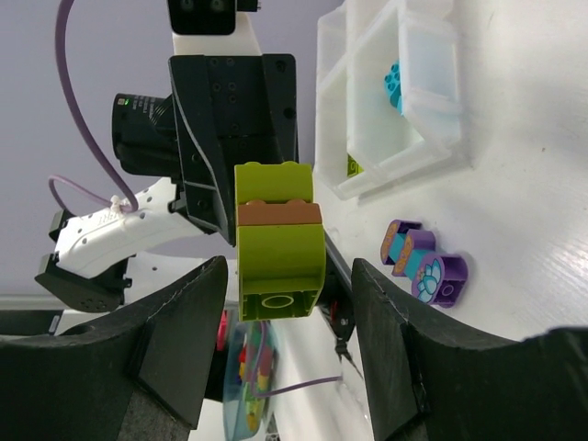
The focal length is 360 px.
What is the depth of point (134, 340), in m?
0.07
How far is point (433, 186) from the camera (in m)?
0.43
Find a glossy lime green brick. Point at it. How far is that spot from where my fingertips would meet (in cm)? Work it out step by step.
Where the fingertips would meet: pixel (287, 263), depth ≈ 14.9 cm
Glossy lime green brick: pixel (282, 257), depth ≈ 13.4 cm
Forward = object depth - fingertip depth = 13.4 - 14.9 = -1.5 cm
Right of the fingertips ≈ -0.1 cm
Down from the fingertips ≈ -0.4 cm
Total distance = sqrt(forward^2 + right^2 + down^2) = sqrt((-1.5)^2 + (-0.1)^2 + (-0.4)^2) = 1.6 cm
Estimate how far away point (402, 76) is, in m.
0.37
